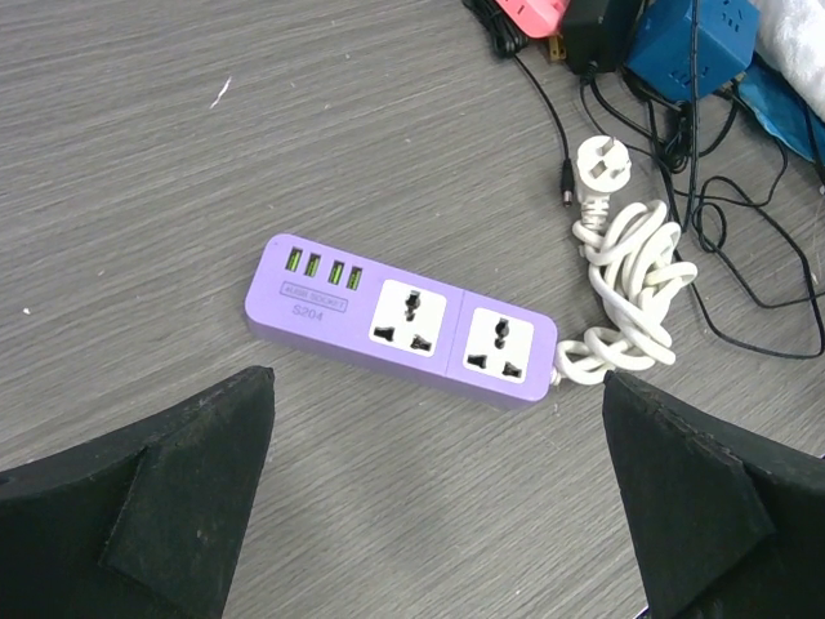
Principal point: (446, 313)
Q: Give the coordinates of the black adapter relative to where the fingertips meet when the gripper is closed, in centimetres, camera axes x right, y forward, z up.
A: (9.5, 21.8, 20.2)
Q: Roughly where is the purple socket strip relative to the camera, in centimetres? Use x right, y forward, z up for the axes and give x, y, z.
A: (-5.5, 27.5, 0.5)
